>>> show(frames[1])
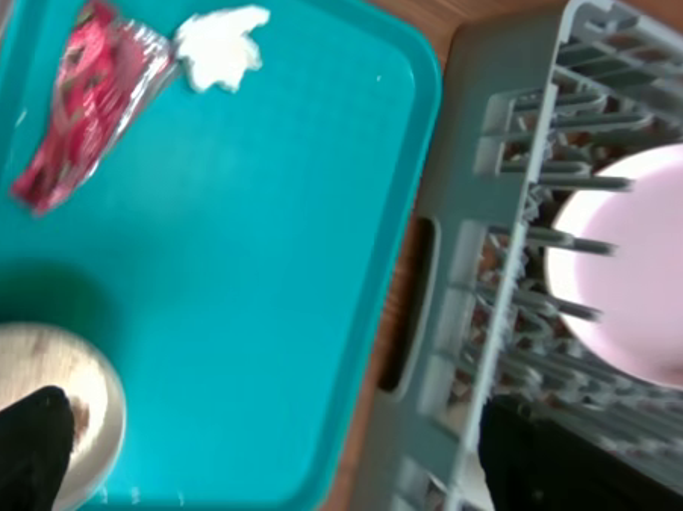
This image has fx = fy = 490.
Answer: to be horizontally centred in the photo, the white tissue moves right.
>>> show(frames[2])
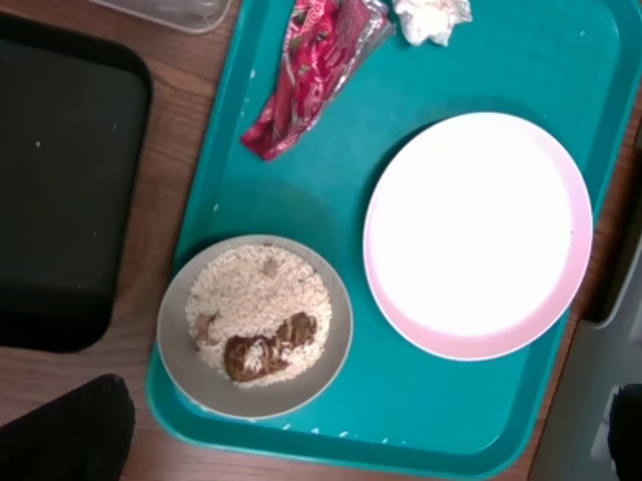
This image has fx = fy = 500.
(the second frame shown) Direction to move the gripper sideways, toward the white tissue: right.
